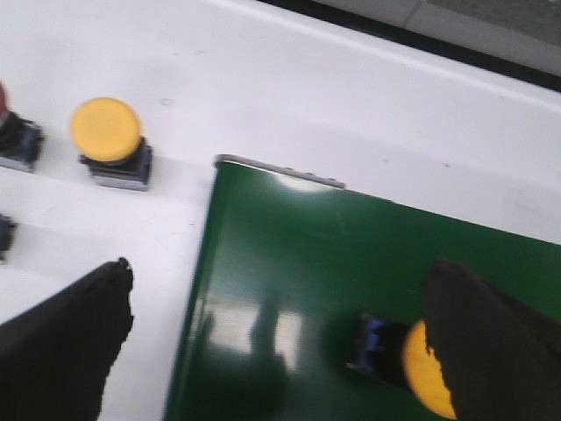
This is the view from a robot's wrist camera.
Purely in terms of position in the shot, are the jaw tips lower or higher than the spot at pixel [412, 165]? lower
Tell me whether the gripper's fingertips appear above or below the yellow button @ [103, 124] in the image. below
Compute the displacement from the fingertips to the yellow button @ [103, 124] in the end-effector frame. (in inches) left by 3.9, up by 0.8 and forward by 5.8
